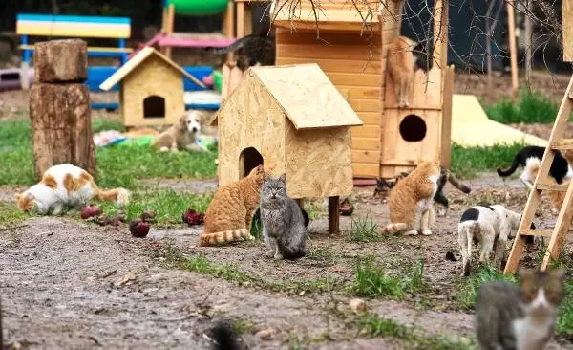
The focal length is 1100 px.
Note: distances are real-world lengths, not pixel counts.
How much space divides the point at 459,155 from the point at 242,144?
201 inches

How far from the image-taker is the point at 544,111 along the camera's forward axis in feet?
51.6

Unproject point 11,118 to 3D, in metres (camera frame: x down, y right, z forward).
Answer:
(-0.89, -4.32, 17.36)

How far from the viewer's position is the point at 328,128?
841 cm

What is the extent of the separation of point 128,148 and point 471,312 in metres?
8.80

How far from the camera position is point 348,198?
986cm

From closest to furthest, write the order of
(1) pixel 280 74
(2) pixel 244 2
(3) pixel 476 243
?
1. (3) pixel 476 243
2. (1) pixel 280 74
3. (2) pixel 244 2

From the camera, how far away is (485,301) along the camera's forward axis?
4.61 metres

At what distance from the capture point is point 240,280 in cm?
657

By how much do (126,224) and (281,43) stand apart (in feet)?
9.93

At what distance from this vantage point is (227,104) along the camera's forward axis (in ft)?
28.7

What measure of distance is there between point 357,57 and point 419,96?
838 millimetres

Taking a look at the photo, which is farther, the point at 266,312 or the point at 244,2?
the point at 244,2

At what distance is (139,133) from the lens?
1542 cm

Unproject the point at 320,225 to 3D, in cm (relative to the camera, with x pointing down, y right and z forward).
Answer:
(42, 29, 932)

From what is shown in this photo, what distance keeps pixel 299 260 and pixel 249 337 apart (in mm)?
2148

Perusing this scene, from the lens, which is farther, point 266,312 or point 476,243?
point 476,243

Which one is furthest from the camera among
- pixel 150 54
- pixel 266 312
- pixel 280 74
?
pixel 150 54

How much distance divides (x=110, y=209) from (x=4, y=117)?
8.60 meters

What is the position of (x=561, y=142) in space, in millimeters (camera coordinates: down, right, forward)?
(-194, 1662, 6672)

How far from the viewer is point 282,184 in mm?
7715

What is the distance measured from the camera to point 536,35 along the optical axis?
2084 centimetres

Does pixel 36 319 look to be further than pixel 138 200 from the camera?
No
